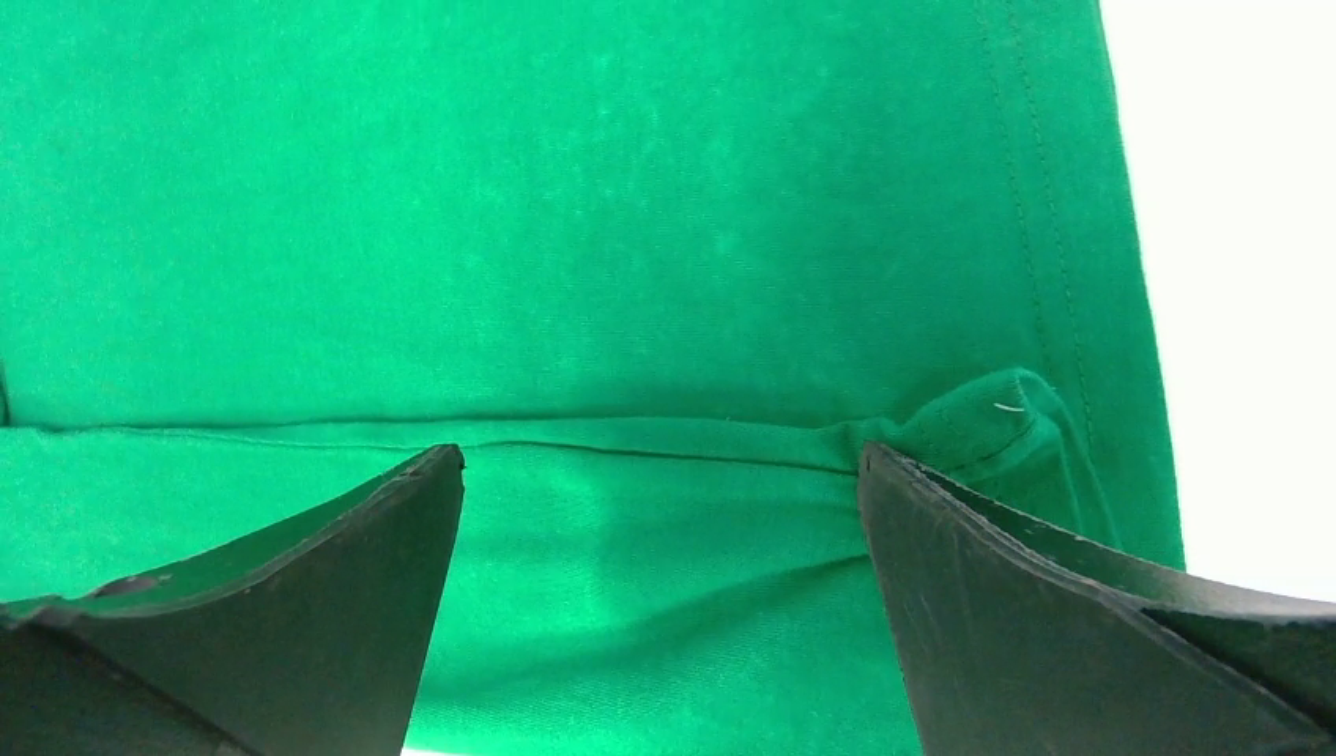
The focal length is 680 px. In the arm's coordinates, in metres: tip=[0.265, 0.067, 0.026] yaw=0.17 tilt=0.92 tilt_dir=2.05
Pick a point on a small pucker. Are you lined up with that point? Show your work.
Small pucker: pixel (1010, 418)
Where the gripper would land if lowered vertically: (696, 446)
Offset right in the image ≈ 0.072 m
Offset up in the image ≈ 0.009 m
Image right, in the arm's axes = (cos(yaw), sin(yaw)) = (cos(0.17), sin(0.17)) = (0.986, 0.169)
Image up, in the arm's axes = (-sin(yaw), cos(yaw)) = (-0.169, 0.986)
Move = offset right × image right + offset up × image up = 0.072 × (0.986, 0.169) + 0.009 × (-0.169, 0.986) = (0.069, 0.021) m
Goal = tip + move = (0.265, 0.067) + (0.069, 0.021) = (0.334, 0.088) m
Length of the move = √(0.069² + 0.021²) = 0.072 m
Lined up (within 0.02 m)? 0.072 ≥ 0.02, so no
